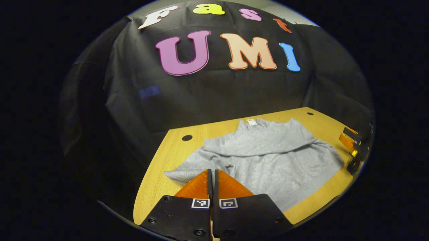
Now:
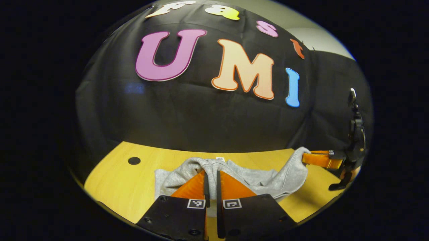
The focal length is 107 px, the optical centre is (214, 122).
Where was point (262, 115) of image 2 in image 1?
[272, 82]
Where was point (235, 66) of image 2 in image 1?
[240, 51]
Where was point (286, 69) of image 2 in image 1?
[279, 44]
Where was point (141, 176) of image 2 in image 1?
[199, 144]
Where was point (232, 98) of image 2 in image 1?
[246, 74]
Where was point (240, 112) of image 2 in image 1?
[255, 83]
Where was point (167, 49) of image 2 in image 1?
[186, 50]
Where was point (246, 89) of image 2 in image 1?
[254, 65]
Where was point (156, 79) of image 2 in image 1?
[187, 73]
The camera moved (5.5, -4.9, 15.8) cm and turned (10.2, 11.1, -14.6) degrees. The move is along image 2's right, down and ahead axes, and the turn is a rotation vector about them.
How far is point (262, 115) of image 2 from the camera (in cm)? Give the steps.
Same point in image 1: (272, 82)
Lens distortion: too large to triangulate
Estimated depth ~ 50.5 cm
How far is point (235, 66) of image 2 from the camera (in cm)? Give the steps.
Same point in image 1: (240, 51)
Lens distortion: too large to triangulate
Estimated depth ~ 39.4 cm
